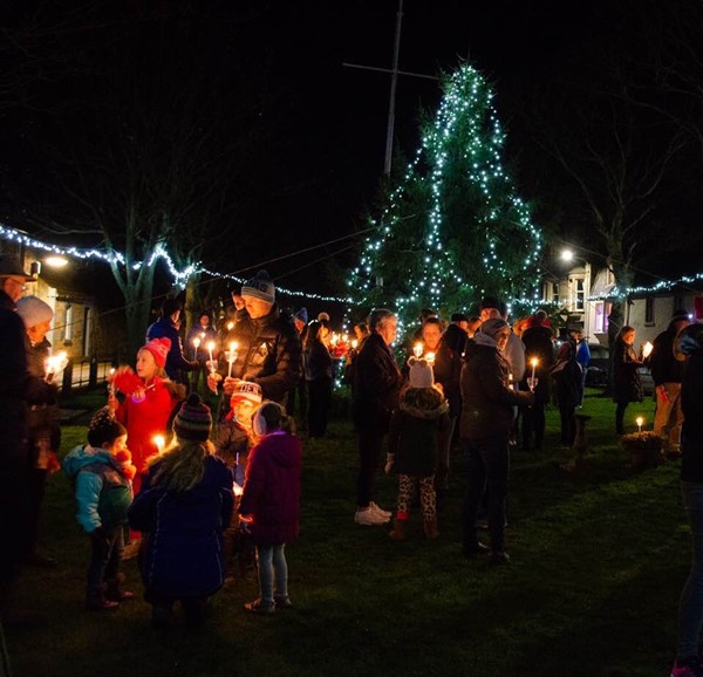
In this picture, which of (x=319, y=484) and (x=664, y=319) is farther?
(x=664, y=319)

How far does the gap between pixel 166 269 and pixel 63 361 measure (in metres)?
40.8

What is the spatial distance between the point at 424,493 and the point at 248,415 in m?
2.23

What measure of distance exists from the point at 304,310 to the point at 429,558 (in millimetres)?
8486

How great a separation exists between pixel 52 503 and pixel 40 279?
24192 mm

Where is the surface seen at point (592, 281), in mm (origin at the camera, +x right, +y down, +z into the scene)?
(15754, -3718, 51312)

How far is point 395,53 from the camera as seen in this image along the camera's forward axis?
22266 millimetres

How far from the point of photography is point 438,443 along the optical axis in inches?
345

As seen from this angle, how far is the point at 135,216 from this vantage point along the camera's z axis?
81.7 feet

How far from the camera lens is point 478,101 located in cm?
1816

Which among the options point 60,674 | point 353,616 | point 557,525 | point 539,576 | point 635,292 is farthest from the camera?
point 635,292

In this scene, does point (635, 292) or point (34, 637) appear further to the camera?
point (635, 292)

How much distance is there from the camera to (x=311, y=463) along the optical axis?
10922mm

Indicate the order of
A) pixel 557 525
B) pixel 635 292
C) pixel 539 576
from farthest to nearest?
pixel 635 292 → pixel 557 525 → pixel 539 576

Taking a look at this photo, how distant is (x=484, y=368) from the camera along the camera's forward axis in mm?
6594

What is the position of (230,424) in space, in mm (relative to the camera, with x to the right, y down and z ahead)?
(-933, 662, 6031)

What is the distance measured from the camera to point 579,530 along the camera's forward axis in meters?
7.77

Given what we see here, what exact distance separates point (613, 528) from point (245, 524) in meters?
4.18

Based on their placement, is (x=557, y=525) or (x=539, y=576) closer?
(x=539, y=576)

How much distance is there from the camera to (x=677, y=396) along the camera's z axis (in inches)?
454

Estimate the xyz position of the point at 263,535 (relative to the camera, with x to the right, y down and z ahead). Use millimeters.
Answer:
(-597, 1333, 5297)

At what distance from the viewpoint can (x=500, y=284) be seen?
60.1 feet

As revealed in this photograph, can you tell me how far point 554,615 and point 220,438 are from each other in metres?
2.74
